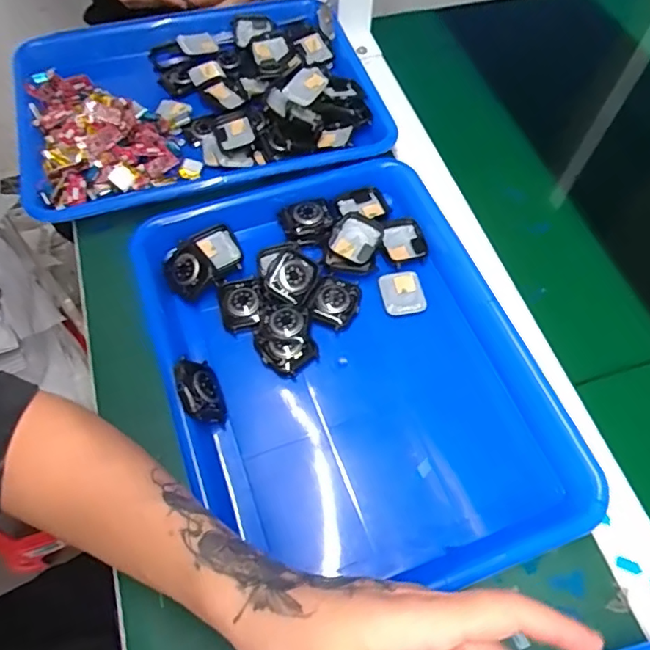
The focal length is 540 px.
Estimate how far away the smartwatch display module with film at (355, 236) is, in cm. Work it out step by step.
Edges: (334, 226), (377, 249)
Actual span ≈ 4.2 cm
Apparent span = sqrt((377 - 334)^2 + (249 - 226)^2) = 49 px
Distance = focal length * actual span / apparent span = 540 * 4.2 / 49 = 46.3 cm
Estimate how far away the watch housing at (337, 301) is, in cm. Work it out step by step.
Edges: (351, 282), (326, 326)
Actual span ≈ 4.0 cm
Apparent span = sqrt((351 - 326)^2 + (326 - 282)^2) = 51 px
Distance = focal length * actual span / apparent span = 540 * 4.0 / 51 = 42.4 cm
